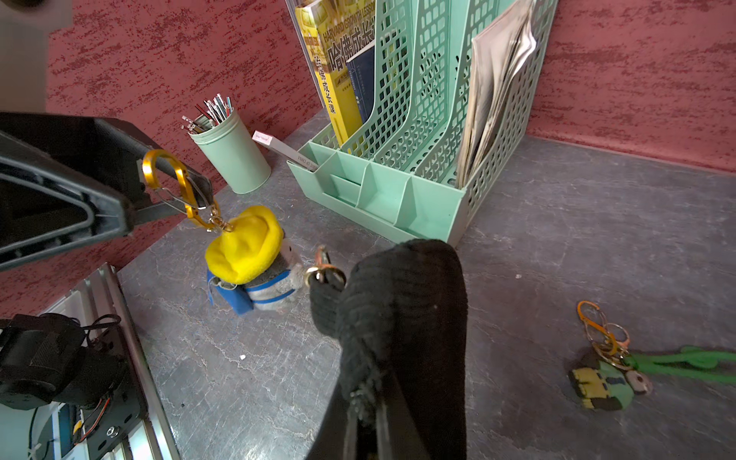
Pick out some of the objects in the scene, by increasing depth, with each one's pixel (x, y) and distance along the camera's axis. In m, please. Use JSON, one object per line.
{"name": "green keychain", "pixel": [608, 377], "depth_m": 0.249}
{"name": "mint green file organizer", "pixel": [393, 178], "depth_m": 0.413}
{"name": "yellow book", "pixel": [332, 31], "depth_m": 0.419}
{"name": "dark blue book", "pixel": [360, 66], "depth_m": 0.469}
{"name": "green pen holder", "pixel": [229, 145], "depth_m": 0.541}

